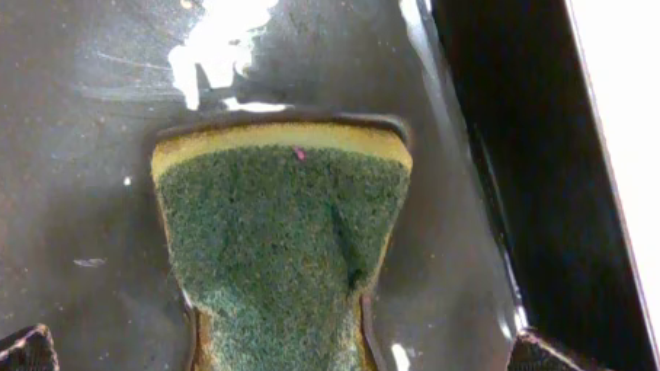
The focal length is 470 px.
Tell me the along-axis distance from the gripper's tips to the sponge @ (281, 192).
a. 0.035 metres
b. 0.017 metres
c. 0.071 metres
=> b.
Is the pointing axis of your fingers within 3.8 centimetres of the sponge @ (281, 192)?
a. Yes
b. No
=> a.
